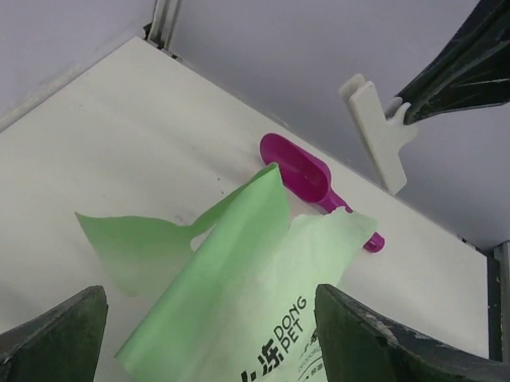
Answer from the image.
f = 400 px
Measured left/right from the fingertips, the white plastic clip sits 13.8 cm to the right.
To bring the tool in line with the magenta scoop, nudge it right.
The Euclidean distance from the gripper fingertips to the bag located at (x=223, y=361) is 3.6 cm.
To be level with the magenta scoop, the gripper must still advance 34.9 cm.
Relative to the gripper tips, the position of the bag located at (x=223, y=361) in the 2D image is lower.
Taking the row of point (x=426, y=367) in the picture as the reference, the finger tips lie above it.
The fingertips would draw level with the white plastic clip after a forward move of 18.2 cm.
